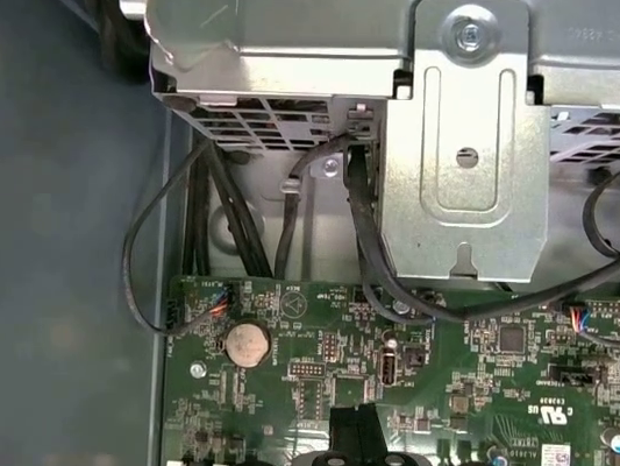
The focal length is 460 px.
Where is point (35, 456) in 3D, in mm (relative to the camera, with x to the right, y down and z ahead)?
(-78, 64, 133)

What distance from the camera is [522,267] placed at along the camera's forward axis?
0.432 feet

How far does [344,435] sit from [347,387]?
90 mm

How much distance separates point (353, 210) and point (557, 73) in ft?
0.241

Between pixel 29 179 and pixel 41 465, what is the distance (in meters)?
0.083

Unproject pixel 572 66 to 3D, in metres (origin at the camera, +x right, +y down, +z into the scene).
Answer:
(0.078, -0.049, 0.133)

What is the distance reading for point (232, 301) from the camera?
0.680ft

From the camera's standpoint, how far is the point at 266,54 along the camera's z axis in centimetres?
14.0

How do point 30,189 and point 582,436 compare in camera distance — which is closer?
point 30,189

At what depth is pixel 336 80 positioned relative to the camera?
13.9 centimetres

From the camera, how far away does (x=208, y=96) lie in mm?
145

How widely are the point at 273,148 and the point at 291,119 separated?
52mm

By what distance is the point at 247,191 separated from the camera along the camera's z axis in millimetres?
240

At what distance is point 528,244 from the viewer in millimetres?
131

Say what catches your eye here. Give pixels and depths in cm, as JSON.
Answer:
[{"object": "metal cage", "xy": [470, 126], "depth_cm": 13.3}, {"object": "round silver battery", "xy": [247, 344], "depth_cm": 21.3}]

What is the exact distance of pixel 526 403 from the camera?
0.682 feet

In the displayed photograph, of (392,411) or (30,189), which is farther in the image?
(392,411)

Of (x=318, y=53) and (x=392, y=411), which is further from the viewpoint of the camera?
(x=392, y=411)
